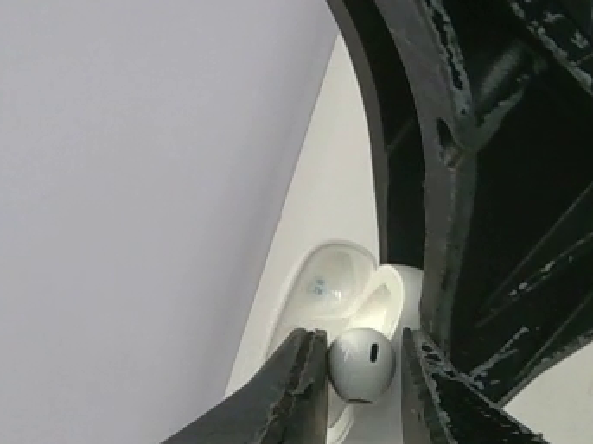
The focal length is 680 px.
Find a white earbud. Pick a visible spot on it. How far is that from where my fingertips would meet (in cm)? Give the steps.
Where the fingertips would meet: at (364, 344), depth ≈ 14.9 cm
White earbud: at (360, 355), depth ≈ 14.6 cm
Forward = object depth - fingertip depth = 14.6 - 14.9 = -0.3 cm
Right of the fingertips ≈ -0.1 cm
Down from the fingertips ≈ 0.2 cm
Distance = √(forward² + right² + down²) = √((-0.3)² + (-0.1)² + 0.2²) = 0.4 cm
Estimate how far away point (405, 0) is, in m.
0.10
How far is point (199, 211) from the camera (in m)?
0.72
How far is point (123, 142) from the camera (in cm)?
67.4
